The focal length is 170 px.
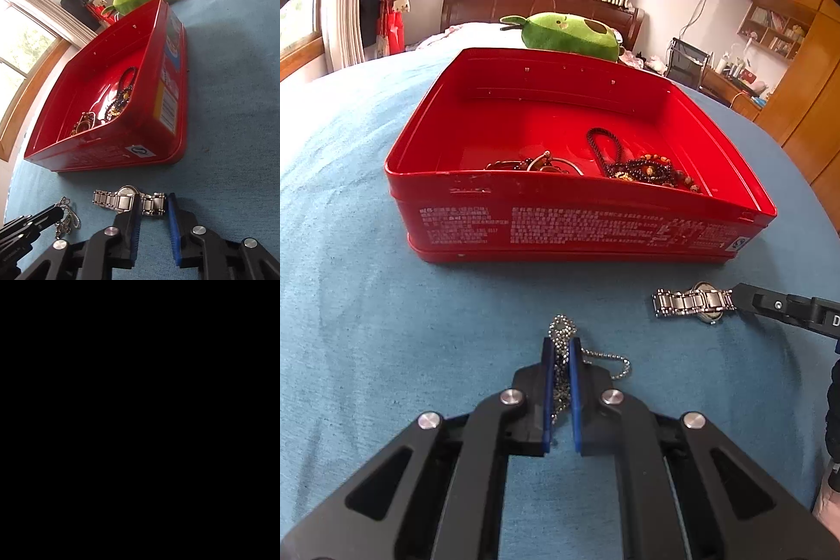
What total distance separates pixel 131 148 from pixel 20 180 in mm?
528

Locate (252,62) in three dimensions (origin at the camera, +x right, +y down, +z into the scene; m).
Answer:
(0.105, -0.078, 0.124)

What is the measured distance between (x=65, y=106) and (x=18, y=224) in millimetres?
235

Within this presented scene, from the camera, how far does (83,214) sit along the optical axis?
180 millimetres

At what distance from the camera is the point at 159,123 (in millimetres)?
106

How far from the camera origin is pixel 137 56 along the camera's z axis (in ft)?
0.872

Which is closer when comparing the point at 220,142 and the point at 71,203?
the point at 220,142

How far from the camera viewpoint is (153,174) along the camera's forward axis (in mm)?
143

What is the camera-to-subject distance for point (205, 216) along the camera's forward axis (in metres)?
0.100

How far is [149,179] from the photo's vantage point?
0.471 ft

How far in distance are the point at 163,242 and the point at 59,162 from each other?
15.1cm

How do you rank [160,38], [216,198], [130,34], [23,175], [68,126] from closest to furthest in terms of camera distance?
[216,198]
[160,38]
[130,34]
[68,126]
[23,175]

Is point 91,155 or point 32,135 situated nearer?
point 91,155

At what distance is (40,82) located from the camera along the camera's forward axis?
1.422 metres

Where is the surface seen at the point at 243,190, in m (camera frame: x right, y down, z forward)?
(0.067, 0.032, 0.091)

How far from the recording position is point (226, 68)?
14.2 centimetres

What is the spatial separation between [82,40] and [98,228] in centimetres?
207.9

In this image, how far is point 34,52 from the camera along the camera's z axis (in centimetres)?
144.0

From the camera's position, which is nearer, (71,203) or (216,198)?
(216,198)

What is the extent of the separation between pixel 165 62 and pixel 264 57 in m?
0.100

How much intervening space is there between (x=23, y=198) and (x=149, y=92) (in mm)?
474

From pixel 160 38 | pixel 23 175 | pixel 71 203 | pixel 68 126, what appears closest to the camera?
pixel 160 38

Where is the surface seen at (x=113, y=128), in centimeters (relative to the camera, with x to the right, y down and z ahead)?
(-1.5, -0.7, 9.8)
